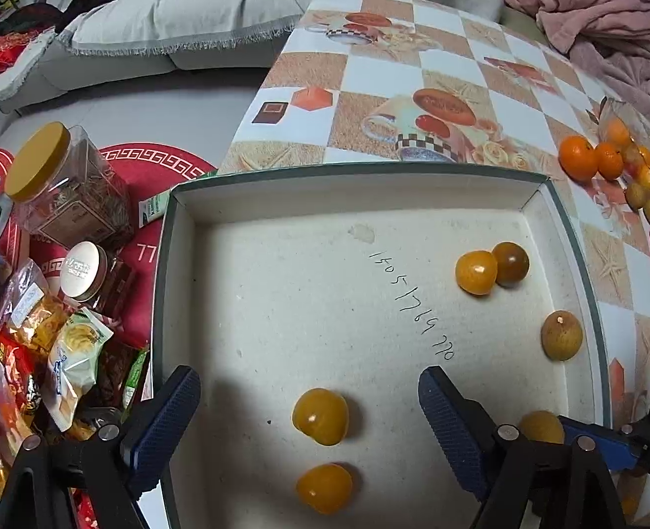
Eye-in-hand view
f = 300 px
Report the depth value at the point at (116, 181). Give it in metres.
About 0.355 metres
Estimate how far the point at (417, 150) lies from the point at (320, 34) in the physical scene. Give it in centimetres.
About 18.4 centimetres
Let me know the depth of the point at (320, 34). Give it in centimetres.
About 24.9 centimetres
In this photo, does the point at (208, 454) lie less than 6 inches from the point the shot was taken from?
Yes
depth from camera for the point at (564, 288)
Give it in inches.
About 5.4 inches
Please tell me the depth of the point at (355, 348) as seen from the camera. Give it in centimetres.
About 13.4 centimetres
